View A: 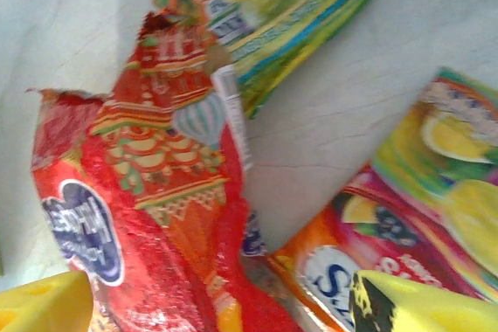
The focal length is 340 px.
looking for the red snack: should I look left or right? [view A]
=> Left.
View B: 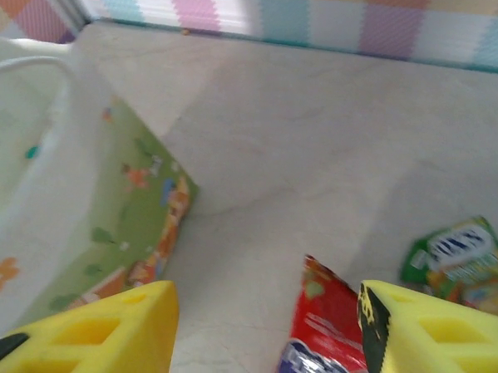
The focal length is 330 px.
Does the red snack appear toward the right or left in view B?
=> Right.
